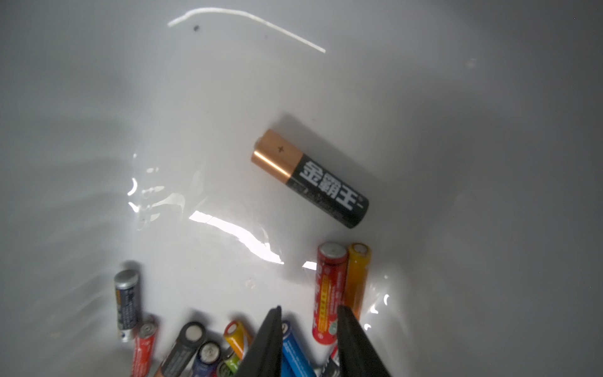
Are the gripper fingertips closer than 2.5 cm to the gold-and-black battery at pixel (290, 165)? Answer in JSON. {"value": false}
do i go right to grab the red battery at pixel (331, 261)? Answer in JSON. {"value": true}
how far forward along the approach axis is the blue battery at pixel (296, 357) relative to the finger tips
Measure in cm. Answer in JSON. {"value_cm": 0.7}
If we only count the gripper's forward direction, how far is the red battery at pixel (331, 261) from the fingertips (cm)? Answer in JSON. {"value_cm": 1.0}
